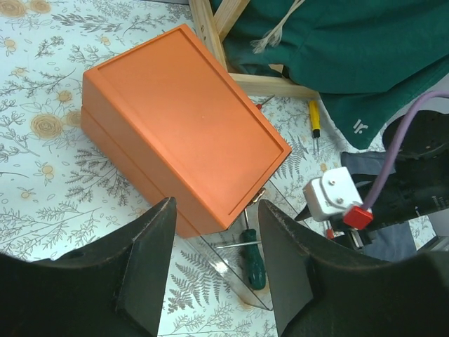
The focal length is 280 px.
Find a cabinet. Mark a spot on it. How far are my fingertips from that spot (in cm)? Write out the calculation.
Where the fingertips would meet: at (216, 204), depth: about 14.9 cm
Cabinet: at (182, 119), depth: about 32.9 cm
Forward = object depth - fingertip depth = 32.9 - 14.9 = 18.0 cm
Right of the fingertips: about -4.2 cm
Down from the fingertips: about -7.9 cm
Straight-line distance = sqrt(forward^2 + right^2 + down^2) = sqrt(18.0^2 + (-4.2)^2 + (-7.9)^2) = 20.1 cm
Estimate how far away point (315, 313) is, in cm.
6.6
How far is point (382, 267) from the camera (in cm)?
4.2
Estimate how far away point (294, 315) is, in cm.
8.0
